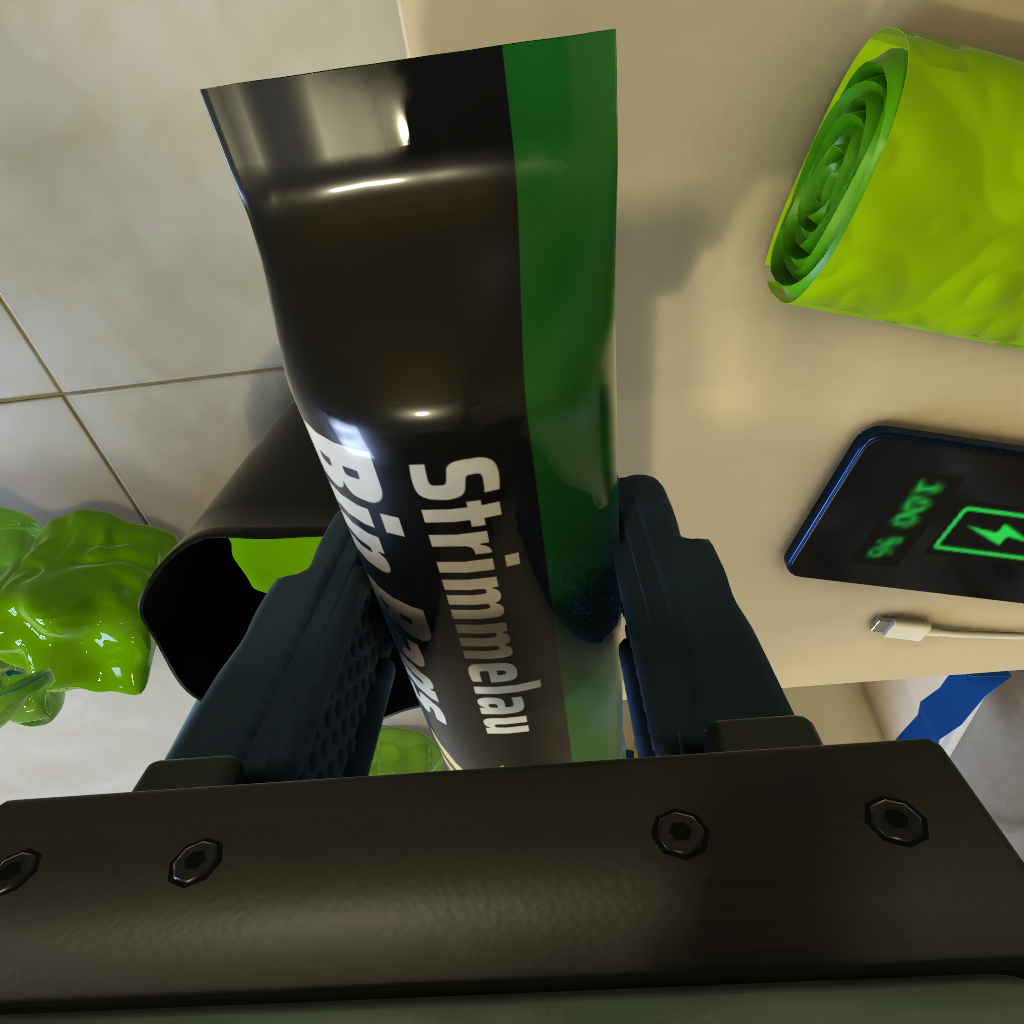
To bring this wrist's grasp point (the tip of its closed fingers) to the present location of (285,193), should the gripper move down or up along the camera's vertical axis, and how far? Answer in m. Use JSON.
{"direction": "up", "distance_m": 0.051}

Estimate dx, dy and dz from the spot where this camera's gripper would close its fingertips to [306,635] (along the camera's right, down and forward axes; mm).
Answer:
(-31, 13, -47)

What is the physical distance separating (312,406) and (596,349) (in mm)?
39

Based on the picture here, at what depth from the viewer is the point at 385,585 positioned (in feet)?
0.37

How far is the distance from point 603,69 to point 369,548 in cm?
7.3

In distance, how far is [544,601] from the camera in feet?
0.36

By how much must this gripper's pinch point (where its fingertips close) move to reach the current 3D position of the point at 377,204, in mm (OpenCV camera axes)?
(-16, -49, -63)

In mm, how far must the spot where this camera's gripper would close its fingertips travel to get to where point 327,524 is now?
319

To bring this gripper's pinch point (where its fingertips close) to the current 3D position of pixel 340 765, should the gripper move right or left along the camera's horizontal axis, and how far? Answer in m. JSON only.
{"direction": "left", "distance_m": 0.026}

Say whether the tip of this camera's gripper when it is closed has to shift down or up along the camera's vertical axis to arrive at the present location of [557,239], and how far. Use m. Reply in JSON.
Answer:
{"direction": "up", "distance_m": 0.043}

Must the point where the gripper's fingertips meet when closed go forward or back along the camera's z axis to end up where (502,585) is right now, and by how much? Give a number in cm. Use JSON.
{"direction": "back", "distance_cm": 5.0}

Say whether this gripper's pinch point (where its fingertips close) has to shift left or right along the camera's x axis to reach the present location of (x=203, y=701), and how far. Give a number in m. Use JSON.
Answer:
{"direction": "left", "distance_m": 0.042}

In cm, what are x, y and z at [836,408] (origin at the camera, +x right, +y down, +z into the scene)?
(12.1, -3.8, 24.8)

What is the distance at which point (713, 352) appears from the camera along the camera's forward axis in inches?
9.15

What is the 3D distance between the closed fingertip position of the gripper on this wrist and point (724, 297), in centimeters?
12.5

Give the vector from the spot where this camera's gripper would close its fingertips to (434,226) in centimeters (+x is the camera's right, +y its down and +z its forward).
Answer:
(-0.8, -4.5, -6.4)

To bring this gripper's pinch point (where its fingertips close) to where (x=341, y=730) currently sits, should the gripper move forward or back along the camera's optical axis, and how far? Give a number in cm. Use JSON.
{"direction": "back", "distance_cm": 4.3}

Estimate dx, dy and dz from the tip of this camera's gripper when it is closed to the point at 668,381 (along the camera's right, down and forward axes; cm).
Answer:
(5.8, -5.4, 8.7)

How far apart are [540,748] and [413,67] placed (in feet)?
0.40

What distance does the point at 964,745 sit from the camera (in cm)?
57.3
